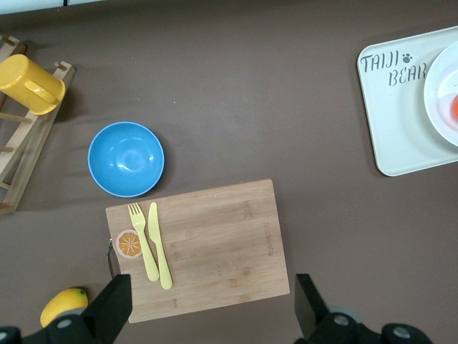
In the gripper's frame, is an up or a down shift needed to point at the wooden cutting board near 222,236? Go down.
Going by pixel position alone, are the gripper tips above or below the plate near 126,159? The gripper tips appear below the plate near 126,159 in the picture.
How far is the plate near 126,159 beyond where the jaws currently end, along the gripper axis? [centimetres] Looks like 37.3 centimetres.
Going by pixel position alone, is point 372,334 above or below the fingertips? In the image, point 372,334 is below the fingertips.
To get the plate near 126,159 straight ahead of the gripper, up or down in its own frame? Move up.
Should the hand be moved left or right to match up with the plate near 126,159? Easy: left.
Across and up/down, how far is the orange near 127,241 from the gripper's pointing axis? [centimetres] Shift 19.1 centimetres left and 9.9 centimetres down.
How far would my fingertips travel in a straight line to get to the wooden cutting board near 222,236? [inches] About 15.2 inches.
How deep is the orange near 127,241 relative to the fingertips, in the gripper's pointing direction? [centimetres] 36.3 centimetres or so.
